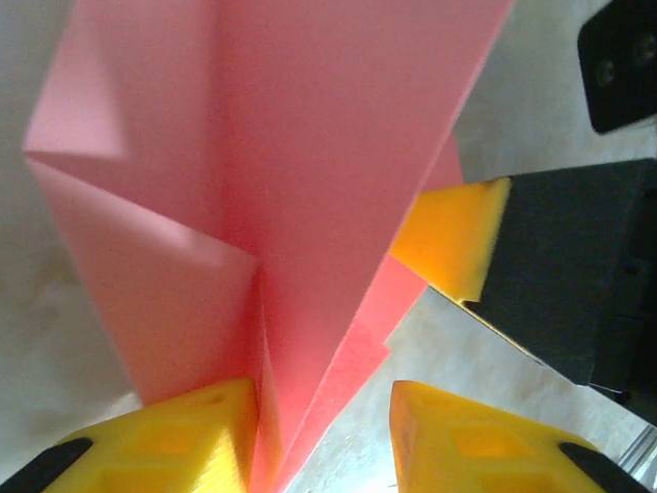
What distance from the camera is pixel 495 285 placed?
103 mm

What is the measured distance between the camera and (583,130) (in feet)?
0.739

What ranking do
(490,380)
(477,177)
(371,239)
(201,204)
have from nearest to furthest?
(371,239)
(201,204)
(477,177)
(490,380)

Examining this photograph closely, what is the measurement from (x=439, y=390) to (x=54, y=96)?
3.78 inches

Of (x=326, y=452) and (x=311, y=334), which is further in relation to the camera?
(x=326, y=452)

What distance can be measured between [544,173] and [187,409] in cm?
9.6

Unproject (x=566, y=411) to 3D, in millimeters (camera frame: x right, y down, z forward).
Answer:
(174, 121, 297)

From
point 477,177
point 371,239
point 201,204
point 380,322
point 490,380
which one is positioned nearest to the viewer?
point 371,239

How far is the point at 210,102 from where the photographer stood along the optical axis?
91 mm

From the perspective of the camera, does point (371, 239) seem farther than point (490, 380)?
No

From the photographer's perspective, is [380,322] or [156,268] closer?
[156,268]

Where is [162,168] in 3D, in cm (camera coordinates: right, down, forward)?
(-3.6, -1.7, 8.8)

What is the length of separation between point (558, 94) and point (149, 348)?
0.694ft

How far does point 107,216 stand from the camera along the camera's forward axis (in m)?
0.081

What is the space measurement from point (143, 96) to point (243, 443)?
0.241ft

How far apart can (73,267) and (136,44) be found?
0.158 feet

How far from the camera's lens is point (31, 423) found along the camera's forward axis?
85mm

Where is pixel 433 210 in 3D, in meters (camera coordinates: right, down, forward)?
(0.029, -0.010, 0.113)

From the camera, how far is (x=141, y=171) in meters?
0.086

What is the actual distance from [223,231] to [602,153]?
0.247 m

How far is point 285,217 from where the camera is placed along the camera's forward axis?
8.4cm

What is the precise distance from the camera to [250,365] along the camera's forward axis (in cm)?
10.1

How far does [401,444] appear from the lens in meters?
0.083
